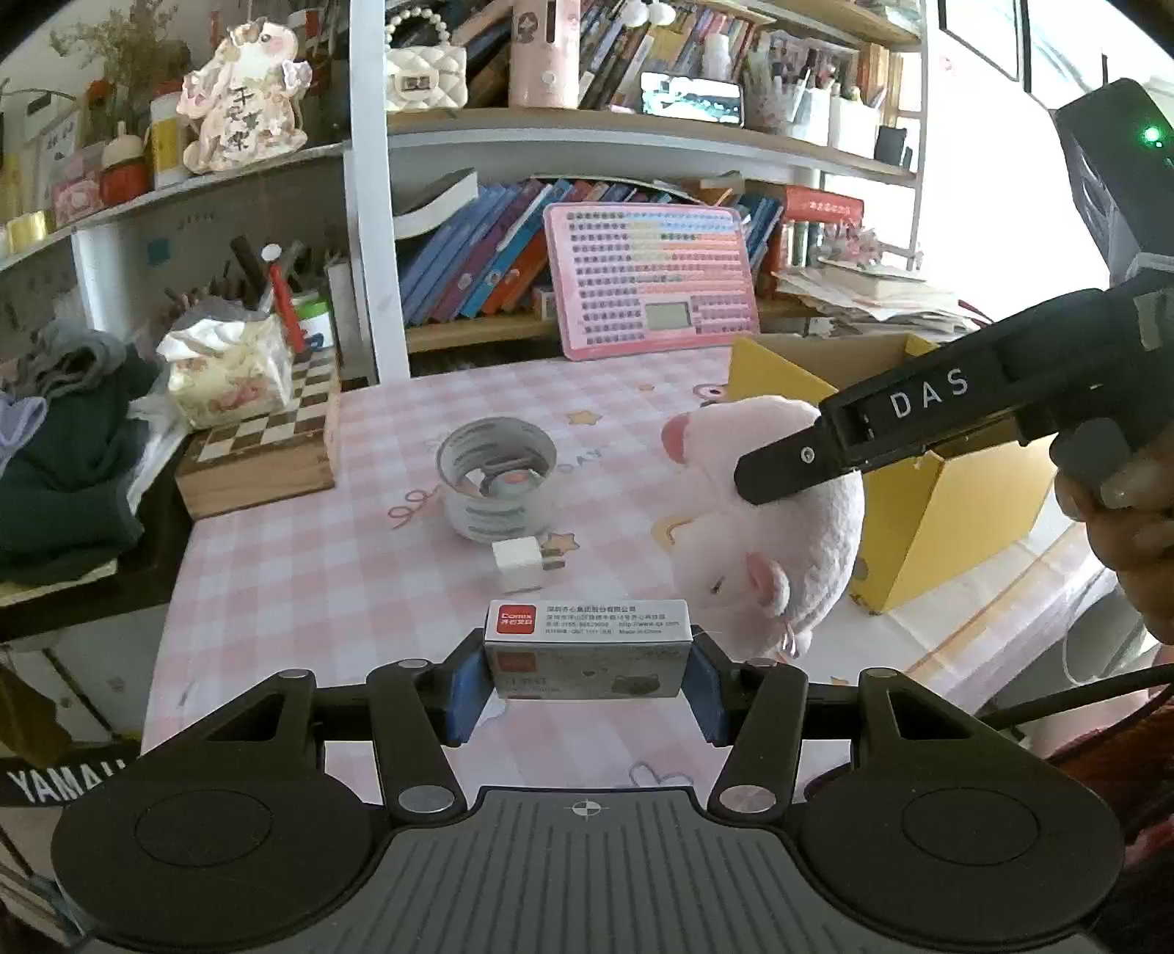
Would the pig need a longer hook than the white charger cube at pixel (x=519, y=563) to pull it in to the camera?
no
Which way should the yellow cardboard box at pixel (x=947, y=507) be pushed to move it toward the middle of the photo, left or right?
left
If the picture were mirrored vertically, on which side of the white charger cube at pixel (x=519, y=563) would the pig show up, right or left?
right
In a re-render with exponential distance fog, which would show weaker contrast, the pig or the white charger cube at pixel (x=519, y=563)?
the white charger cube
